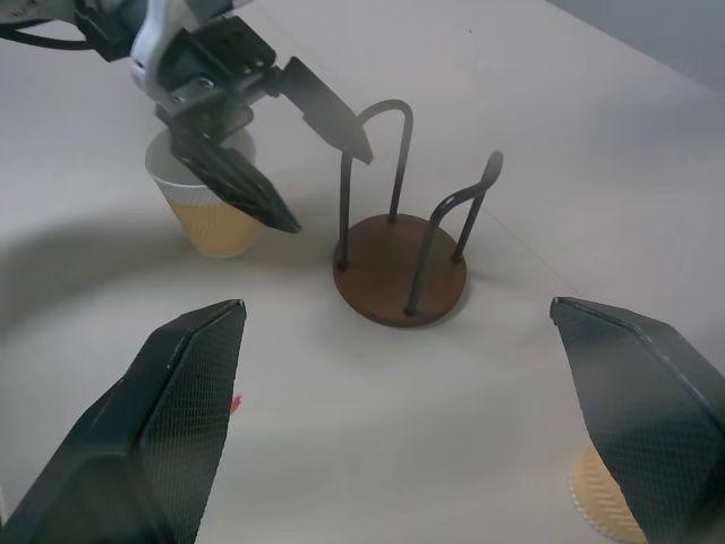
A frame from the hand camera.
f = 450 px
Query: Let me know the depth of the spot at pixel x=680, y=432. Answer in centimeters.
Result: 6.4 centimeters
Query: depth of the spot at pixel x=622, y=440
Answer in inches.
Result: 3.0 inches
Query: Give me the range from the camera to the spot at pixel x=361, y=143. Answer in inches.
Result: 10.7 inches
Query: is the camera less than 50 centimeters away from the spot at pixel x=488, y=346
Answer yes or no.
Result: yes
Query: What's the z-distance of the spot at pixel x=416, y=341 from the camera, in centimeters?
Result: 31.8 centimeters
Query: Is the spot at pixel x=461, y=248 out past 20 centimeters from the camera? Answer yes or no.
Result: yes
